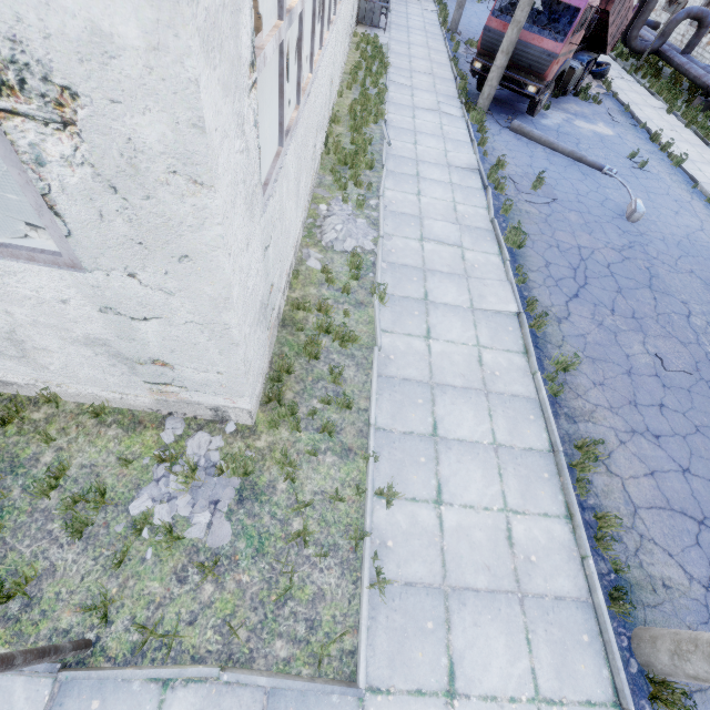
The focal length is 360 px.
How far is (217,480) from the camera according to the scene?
4.72m

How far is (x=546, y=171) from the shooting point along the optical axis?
39.1 ft

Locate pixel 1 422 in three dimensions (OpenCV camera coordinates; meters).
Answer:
(-4.57, 0.87, 4.59)

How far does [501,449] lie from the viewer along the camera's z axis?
5699 millimetres

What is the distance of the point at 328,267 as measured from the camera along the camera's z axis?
7.46 m

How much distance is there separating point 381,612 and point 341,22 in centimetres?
1316

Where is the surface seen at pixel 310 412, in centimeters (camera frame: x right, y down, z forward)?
(-68, 87, 539)

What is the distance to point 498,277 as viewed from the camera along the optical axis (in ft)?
26.9

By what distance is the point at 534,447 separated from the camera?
19.1 ft

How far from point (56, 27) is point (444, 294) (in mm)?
6783

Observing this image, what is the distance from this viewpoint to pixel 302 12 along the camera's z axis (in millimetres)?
4402

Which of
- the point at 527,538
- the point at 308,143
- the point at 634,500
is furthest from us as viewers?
the point at 308,143

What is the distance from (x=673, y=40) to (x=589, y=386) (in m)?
37.1

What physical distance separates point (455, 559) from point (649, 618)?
2648 mm

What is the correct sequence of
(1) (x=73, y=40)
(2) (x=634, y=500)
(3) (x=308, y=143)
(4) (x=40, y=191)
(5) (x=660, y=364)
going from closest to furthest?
(1) (x=73, y=40) < (4) (x=40, y=191) < (2) (x=634, y=500) < (3) (x=308, y=143) < (5) (x=660, y=364)

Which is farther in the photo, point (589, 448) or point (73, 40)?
point (589, 448)

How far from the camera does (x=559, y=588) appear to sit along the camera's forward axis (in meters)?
4.68

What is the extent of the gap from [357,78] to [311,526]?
50.2 ft

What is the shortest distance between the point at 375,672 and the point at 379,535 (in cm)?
136

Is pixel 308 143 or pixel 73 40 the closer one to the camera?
pixel 73 40

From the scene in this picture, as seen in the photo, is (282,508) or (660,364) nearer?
(282,508)

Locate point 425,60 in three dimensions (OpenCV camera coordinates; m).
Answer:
(3.31, -13.82, 16.66)

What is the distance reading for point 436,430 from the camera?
570 cm
